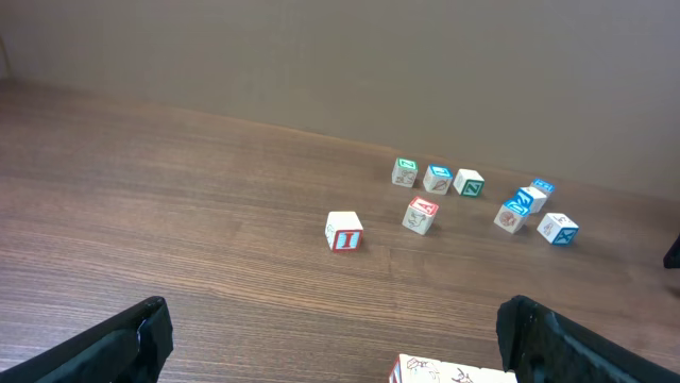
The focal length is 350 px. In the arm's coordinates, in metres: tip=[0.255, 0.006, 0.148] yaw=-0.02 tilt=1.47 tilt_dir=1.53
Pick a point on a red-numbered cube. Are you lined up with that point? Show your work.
Red-numbered cube: pixel (343, 227)
Going straight down, the gripper lands: below the image
Gap right in the image ≈ 0.029 m
Gap up in the image ≈ 0.217 m
Image right, in the arm's axes = (cos(yaw), sin(yaw)) = (cos(-0.02), sin(-0.02)) = (1.000, -0.020)
Image up, in the arm's axes = (-sin(yaw), cos(yaw)) = (0.020, 1.000)
Move = gap right × image right + gap up × image up = 0.029 × (1.000, -0.020) + 0.217 × (0.020, 1.000) = (0.033, 0.216) m
Target = tip + move = (0.255, 0.006) + (0.033, 0.216) = (0.288, 0.222) m
Distance to move = √(0.033² + 0.216²) = 0.219 m
Lined up (within 0.02 m)? 0.219 ≥ 0.02, so no
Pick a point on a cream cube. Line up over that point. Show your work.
Cream cube: pixel (421, 212)
Going straight down, the gripper lands: below the image
Gap right in the image ≈ 0.122 m
Gap up in the image ≈ 0.270 m
Image right, in the arm's axes = (cos(yaw), sin(yaw)) = (cos(-0.02), sin(-0.02)) = (1.000, -0.020)
Image up, in the arm's axes = (-sin(yaw), cos(yaw)) = (0.020, 1.000)
Move = gap right × image right + gap up × image up = 0.122 × (1.000, -0.020) + 0.270 × (0.020, 1.000) = (0.127, 0.268) m
Target = tip + move = (0.255, 0.006) + (0.127, 0.268) = (0.382, 0.274) m
Distance to move = √(0.127² + 0.268²) = 0.297 m
Lined up before the move (within 0.02 m)? 0.297 ≥ 0.02, so no
